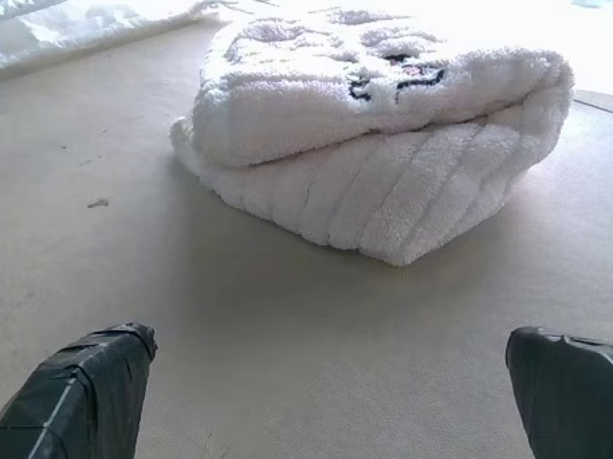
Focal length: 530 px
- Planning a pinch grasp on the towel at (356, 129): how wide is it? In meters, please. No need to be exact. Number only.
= 0.12
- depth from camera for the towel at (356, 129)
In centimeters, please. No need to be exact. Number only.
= 18
